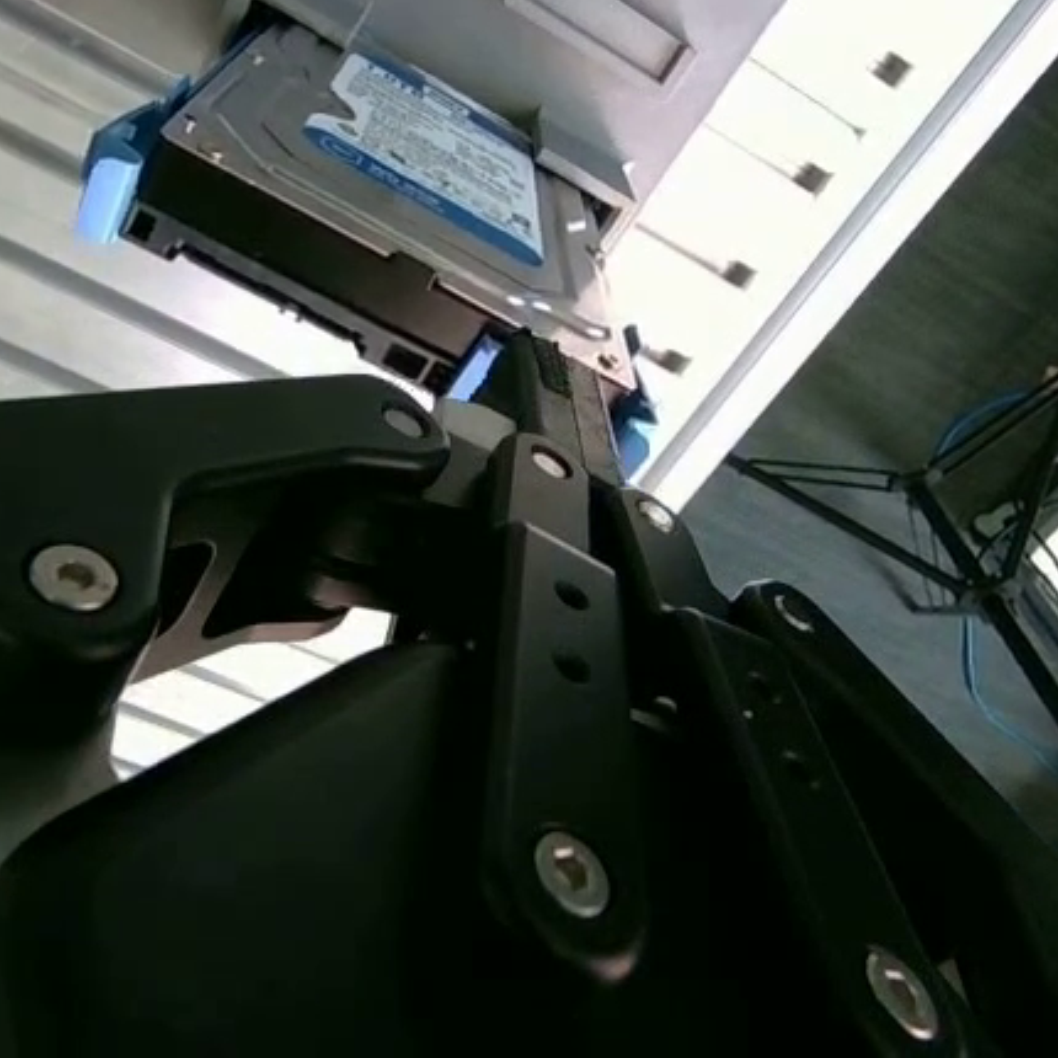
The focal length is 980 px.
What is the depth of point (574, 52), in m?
0.297
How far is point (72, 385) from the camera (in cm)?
37.3
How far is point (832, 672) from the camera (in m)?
0.103
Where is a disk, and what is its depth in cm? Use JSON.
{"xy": [424, 136], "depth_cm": 24.4}
